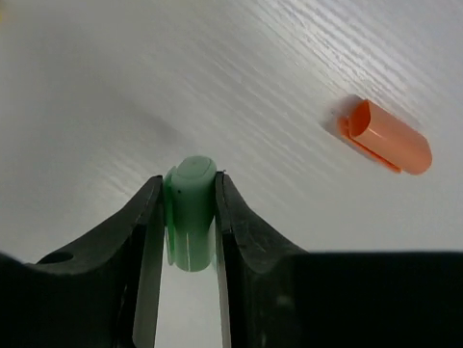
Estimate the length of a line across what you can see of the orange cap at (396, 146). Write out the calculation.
Actual span ~ 4.5 cm
Endpoints: (350, 115), (428, 167)
Span in pixels = sqrt((428 - 350)**2 + (167 - 115)**2) = 94 px
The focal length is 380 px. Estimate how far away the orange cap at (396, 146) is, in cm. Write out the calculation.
Depth = focal length * actual span / span in pixels = 380 * 4.5 / 94 = 18.2 cm
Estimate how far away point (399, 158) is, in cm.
17.7
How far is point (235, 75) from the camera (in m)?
0.180
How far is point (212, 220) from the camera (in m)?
0.097
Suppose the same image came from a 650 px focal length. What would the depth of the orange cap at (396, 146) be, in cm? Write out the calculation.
Depth = focal length * actual span / span in pixels = 650 * 4.5 / 94 = 31.1 cm
